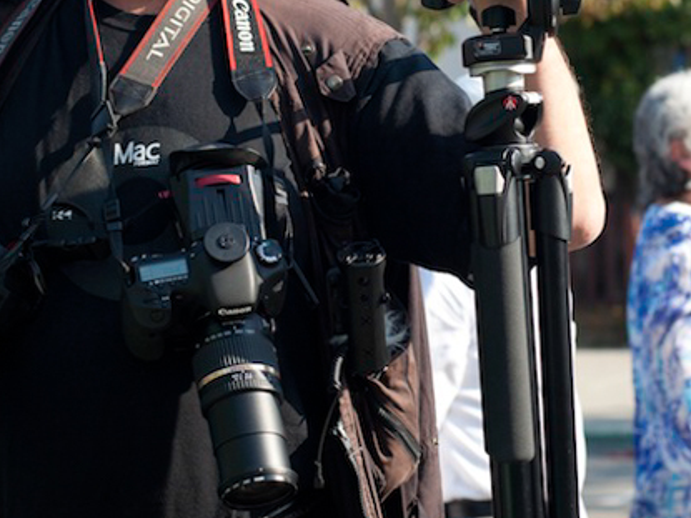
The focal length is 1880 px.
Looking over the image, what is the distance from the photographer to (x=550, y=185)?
2.24 meters

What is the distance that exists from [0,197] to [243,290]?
46 centimetres

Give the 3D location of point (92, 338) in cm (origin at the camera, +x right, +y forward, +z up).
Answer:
(-33, 251, -10)

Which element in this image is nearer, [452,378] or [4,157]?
[4,157]

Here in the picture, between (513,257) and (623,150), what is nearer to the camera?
(513,257)

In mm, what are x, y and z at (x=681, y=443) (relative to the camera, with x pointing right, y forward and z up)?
(793, 4429, -436)

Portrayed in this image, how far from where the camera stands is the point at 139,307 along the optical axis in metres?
2.35

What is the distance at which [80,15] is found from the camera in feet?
8.98

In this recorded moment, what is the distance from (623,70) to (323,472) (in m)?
16.4

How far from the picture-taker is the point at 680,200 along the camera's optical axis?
187 inches

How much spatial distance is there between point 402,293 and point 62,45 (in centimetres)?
61

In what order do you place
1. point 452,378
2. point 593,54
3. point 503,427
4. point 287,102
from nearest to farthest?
point 503,427 → point 287,102 → point 452,378 → point 593,54

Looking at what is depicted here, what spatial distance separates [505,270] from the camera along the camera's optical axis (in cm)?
220

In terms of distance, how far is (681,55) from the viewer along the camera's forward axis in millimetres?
21307

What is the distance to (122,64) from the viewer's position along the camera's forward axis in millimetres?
2645

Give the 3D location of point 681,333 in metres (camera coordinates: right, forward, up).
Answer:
(0.80, 4.47, -0.18)

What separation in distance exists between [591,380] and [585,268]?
386 cm

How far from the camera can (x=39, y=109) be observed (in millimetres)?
2636

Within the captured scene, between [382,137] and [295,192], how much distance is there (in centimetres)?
14

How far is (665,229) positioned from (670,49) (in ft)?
48.2

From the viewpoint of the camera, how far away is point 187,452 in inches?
97.4

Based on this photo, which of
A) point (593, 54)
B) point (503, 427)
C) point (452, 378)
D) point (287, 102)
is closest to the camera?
point (503, 427)

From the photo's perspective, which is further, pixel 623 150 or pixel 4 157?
pixel 623 150
